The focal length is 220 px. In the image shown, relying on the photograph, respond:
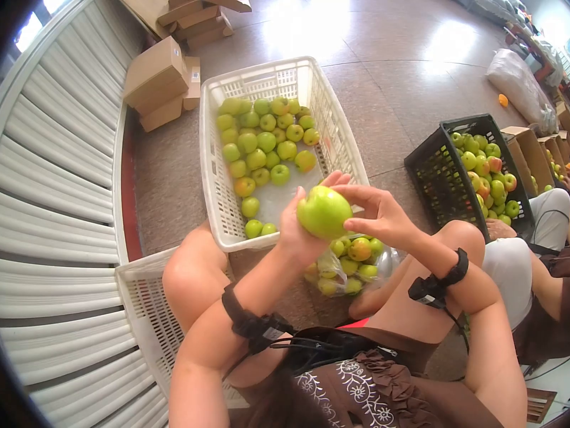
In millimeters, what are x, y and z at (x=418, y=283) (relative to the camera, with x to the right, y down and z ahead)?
(201, 109, 275)

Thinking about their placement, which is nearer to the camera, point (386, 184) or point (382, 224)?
point (382, 224)

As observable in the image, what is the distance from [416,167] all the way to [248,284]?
0.749m

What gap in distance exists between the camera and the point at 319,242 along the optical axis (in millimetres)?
299

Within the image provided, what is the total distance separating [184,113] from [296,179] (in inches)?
24.78

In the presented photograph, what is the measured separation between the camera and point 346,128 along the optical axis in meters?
0.497

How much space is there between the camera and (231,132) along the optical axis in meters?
0.668

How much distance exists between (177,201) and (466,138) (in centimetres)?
110.4

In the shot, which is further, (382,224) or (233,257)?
(233,257)

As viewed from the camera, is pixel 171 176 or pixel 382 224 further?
pixel 171 176

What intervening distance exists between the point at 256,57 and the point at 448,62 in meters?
1.266

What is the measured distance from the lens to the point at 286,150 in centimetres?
73.5

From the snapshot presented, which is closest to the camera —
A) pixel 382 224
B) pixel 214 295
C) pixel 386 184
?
pixel 382 224

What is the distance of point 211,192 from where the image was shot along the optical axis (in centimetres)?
50.7

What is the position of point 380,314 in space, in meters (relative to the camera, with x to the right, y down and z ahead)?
(0.209, 0.229, 0.423)

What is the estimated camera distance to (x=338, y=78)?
842 mm

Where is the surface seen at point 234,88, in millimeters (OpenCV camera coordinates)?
(-176, -413, 630)

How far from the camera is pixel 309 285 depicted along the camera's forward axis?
0.713m

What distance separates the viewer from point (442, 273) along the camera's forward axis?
247 mm

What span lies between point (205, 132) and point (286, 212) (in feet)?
1.290

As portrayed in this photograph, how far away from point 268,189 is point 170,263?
51.0 cm

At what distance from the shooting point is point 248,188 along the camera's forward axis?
0.701 m

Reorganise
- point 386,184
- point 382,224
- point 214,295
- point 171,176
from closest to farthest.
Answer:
point 382,224 → point 214,295 → point 386,184 → point 171,176
